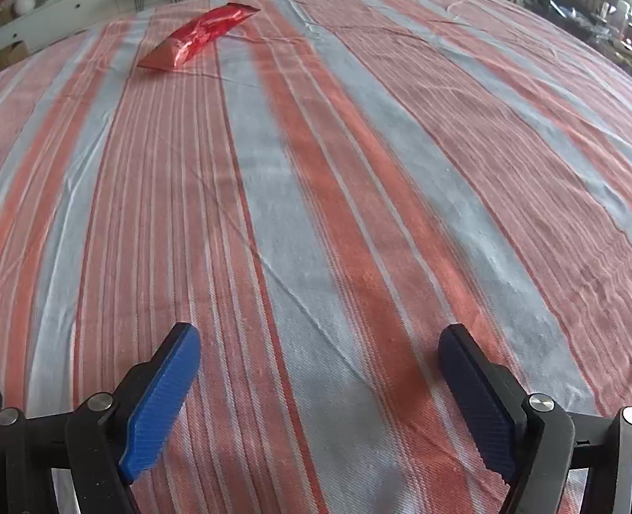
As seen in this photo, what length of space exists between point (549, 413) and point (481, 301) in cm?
6.7

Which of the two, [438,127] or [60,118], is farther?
[60,118]

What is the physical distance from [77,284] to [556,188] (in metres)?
0.248

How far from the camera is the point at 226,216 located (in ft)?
0.509

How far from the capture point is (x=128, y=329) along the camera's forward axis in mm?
123

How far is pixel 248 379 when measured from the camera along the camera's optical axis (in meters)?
0.114

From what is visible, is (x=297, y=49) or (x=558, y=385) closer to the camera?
(x=558, y=385)

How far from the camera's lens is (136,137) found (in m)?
0.195

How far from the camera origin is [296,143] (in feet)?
0.606

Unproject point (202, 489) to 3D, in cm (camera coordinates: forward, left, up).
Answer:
(9.1, 3.5, -7.3)

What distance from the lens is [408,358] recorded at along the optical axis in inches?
4.58

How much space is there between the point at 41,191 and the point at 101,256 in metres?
0.085

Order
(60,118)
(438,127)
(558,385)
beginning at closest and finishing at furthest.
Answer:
(558,385) < (438,127) < (60,118)

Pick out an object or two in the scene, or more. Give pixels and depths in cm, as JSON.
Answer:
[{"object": "red packet", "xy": [199, 36], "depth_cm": 25.5}]

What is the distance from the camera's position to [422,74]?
23.6 centimetres

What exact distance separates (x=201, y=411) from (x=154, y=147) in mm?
151

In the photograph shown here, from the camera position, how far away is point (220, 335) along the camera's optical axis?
0.123m

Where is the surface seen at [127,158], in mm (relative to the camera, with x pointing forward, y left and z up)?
(183, 111, 56)
